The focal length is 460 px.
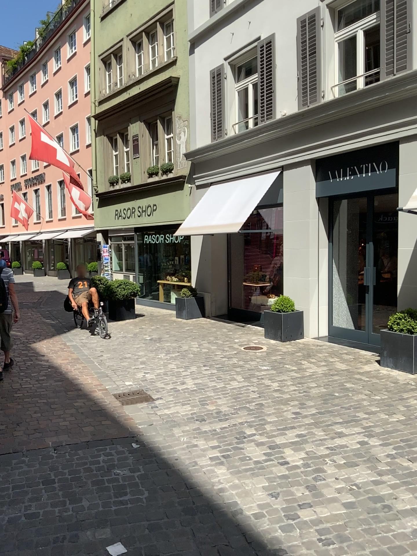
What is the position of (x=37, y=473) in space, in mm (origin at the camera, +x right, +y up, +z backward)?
(-1259, -1439, -3381)

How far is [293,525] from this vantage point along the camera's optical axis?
2791 millimetres

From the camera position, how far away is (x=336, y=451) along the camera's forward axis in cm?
372

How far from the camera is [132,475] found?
336cm

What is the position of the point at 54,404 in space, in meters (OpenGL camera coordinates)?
(-1.66, -1.36, -4.95)

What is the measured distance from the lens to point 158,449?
3.81 m

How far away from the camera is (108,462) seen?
3.57m

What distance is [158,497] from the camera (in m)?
3.07

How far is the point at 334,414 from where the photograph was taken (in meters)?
4.47

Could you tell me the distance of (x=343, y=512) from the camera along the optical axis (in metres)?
2.91

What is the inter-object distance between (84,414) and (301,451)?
2.18 meters

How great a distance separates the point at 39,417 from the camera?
458 centimetres

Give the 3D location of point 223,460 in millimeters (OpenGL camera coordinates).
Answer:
(111, -1428, -3592)

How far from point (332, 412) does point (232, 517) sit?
1954mm
